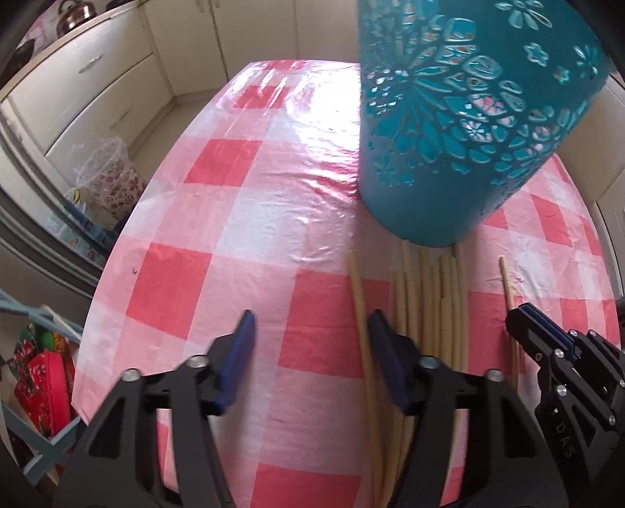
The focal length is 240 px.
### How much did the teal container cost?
I can't tell its price from the photo.

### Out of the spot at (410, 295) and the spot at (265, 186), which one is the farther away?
the spot at (265, 186)

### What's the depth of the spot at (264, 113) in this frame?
200 mm

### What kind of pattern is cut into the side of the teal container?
Flowers and petal shapes

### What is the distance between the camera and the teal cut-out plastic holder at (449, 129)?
62 mm

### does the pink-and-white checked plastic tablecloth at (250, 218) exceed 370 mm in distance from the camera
no

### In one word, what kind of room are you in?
Kitchen

